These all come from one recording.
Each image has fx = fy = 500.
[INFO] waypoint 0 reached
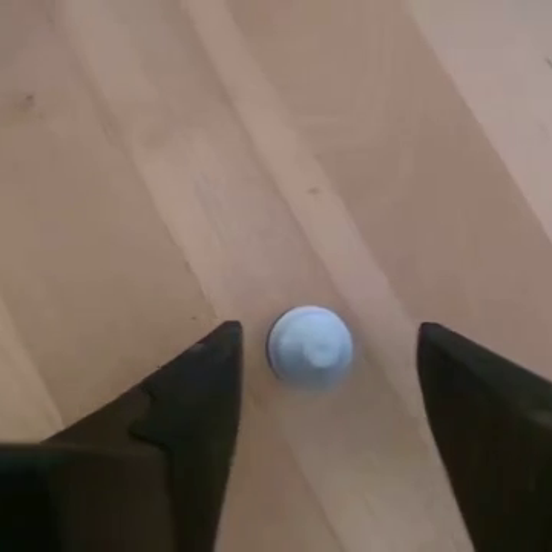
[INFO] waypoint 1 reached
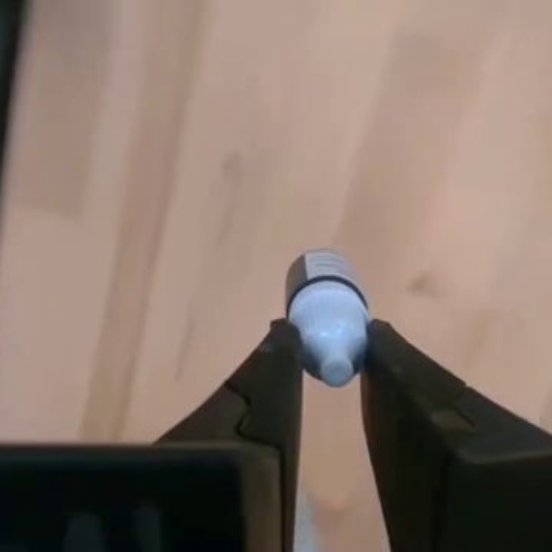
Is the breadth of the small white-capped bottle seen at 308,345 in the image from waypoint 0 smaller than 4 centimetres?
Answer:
Yes
